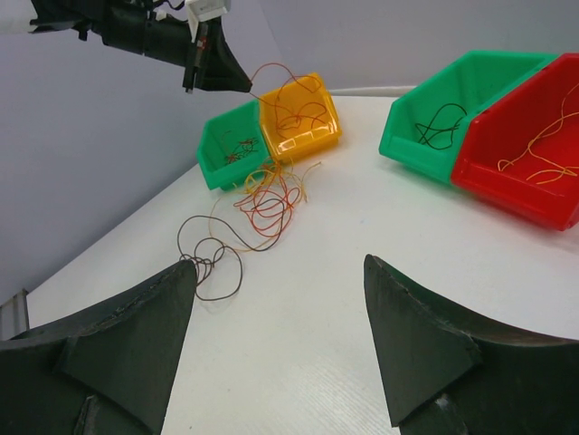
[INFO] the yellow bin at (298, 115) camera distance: 715 mm
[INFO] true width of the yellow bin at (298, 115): 121 mm
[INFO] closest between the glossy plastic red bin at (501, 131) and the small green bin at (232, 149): The glossy plastic red bin
